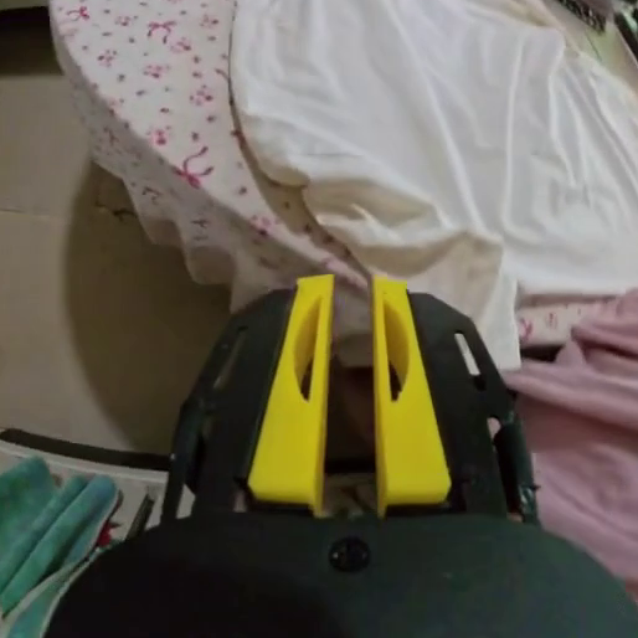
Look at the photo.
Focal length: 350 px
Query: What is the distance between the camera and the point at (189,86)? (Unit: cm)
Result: approx. 21.6 centimeters
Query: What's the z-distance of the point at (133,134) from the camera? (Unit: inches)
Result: approx. 8.1 inches
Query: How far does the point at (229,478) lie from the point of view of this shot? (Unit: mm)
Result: approx. 66 millimeters
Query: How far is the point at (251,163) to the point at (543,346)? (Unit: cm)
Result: approx. 30.1 centimeters
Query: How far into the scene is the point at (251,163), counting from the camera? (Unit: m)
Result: approx. 0.225 meters
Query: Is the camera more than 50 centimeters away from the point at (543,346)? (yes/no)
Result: no
